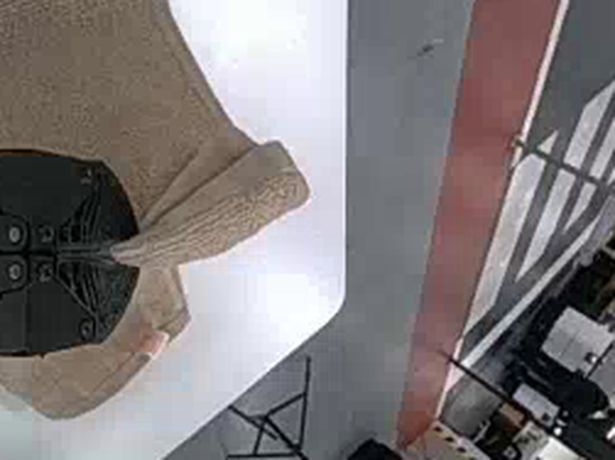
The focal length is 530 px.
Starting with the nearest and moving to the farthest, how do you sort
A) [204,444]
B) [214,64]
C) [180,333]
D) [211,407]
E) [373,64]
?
[214,64]
[180,333]
[211,407]
[373,64]
[204,444]

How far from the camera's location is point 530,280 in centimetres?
587.0

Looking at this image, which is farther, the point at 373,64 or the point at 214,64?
the point at 373,64

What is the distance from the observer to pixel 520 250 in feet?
16.170

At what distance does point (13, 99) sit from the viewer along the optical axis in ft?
1.051

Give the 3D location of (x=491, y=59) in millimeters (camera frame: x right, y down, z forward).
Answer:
(889, -822, 2577)

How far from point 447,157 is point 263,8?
2.518 m

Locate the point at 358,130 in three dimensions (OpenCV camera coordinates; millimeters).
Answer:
(205, -391, 2116)

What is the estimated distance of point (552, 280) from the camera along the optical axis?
6920 millimetres

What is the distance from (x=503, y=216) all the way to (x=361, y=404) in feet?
5.914

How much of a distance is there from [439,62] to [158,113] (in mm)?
2097

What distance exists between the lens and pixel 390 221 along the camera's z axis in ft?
8.985

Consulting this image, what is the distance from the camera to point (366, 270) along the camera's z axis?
283.9cm

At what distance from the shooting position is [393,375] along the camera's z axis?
4.206 meters

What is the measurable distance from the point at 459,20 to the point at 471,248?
2046 millimetres

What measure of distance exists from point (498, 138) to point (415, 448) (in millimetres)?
4233

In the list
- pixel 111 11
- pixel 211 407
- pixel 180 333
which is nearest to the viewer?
pixel 111 11

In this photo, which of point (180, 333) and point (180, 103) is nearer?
point (180, 103)

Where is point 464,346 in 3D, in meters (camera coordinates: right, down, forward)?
(1.608, 1.194, 5.363)

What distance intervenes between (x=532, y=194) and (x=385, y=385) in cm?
194.0

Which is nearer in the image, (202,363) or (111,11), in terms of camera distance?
(111,11)

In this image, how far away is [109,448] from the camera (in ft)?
1.921

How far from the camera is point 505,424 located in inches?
351.41
